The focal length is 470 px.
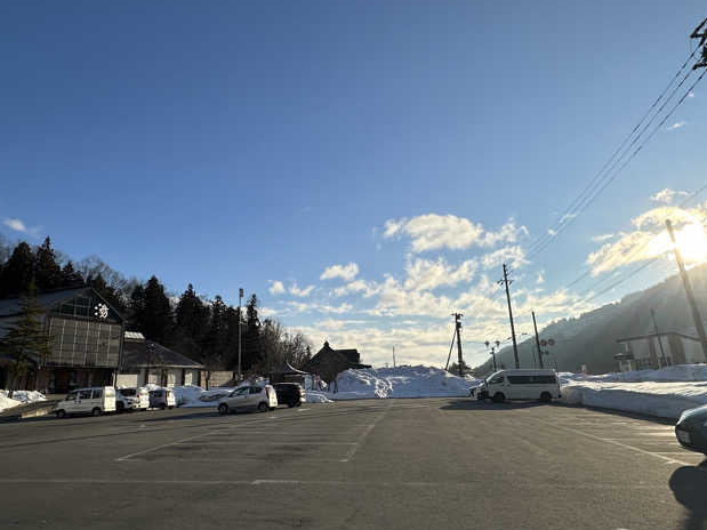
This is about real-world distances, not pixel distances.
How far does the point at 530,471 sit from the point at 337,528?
5025 millimetres

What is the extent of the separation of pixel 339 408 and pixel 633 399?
57.1 ft

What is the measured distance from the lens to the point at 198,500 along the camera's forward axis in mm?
7374

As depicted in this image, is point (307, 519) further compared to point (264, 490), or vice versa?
point (264, 490)

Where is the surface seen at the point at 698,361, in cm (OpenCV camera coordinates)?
(4741, 1319, 6970)

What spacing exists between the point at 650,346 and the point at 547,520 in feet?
213

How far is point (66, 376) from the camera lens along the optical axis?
158 ft

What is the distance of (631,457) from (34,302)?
142ft

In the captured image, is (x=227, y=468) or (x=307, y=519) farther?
(x=227, y=468)

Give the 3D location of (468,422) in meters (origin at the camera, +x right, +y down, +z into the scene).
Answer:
(4.58, 6.31, 19.80)

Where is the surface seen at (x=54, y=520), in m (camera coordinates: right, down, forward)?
(-4.09, 3.48, 6.33)

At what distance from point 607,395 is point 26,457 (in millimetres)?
25783

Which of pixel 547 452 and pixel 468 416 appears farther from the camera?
pixel 468 416

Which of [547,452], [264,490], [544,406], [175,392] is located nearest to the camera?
[264,490]

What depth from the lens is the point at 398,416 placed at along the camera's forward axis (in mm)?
23965

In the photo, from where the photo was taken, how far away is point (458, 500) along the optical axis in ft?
23.8

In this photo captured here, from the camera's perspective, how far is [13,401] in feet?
112

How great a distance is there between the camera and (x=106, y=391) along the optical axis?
30035 millimetres

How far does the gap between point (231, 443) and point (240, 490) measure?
6.56 meters

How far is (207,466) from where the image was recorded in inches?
410

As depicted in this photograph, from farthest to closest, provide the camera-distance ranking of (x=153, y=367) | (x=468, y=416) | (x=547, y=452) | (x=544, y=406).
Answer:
(x=153, y=367) → (x=544, y=406) → (x=468, y=416) → (x=547, y=452)

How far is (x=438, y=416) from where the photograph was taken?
23206 mm

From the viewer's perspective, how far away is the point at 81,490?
809 centimetres
